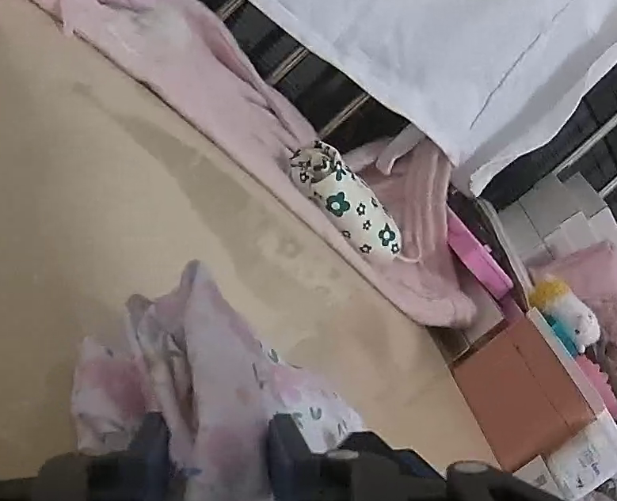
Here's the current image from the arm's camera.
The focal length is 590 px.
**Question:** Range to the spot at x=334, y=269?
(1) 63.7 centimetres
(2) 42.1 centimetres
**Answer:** (1)

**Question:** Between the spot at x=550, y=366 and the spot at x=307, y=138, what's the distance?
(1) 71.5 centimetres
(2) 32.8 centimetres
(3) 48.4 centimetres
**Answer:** (3)

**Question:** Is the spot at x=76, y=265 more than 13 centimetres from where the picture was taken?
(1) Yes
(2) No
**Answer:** (1)

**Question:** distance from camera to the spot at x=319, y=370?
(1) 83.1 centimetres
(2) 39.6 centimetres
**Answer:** (2)

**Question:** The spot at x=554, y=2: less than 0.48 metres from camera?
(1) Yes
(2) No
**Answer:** (2)

